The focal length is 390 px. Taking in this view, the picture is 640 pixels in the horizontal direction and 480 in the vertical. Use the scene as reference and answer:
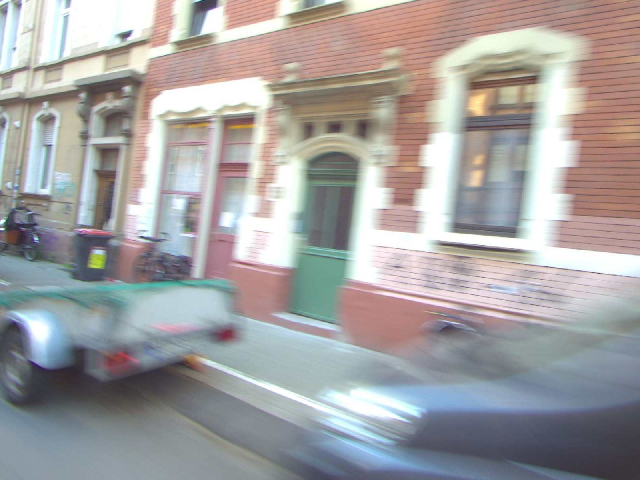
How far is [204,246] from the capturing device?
8.05 meters

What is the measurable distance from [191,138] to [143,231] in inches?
91.2

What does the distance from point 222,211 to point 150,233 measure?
1899 mm

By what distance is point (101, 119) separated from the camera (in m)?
10.6

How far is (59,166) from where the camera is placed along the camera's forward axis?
11249 millimetres

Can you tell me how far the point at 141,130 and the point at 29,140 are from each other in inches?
226

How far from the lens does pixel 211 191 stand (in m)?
8.09

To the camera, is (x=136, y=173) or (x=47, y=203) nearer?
(x=136, y=173)

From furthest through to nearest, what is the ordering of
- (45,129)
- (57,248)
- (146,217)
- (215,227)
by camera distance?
1. (45,129)
2. (57,248)
3. (146,217)
4. (215,227)

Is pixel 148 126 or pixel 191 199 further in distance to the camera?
pixel 148 126

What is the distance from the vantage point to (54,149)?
11439 millimetres

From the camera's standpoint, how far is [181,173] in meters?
9.21

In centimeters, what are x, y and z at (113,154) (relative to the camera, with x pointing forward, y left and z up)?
(1069, 552, 215)

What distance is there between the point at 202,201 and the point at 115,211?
285 centimetres

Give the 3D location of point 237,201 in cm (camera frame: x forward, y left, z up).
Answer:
(814, 177, 75)

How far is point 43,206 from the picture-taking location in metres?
11.4

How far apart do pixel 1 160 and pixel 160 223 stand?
27.4ft

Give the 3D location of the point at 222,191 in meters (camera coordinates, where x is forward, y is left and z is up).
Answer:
(8.14, 2.07, 0.94)

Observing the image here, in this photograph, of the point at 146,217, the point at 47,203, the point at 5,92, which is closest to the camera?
the point at 146,217

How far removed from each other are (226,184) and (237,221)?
2.74ft

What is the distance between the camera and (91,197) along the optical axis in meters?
10.5

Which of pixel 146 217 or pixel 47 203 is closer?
pixel 146 217

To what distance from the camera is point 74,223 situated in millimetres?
10466
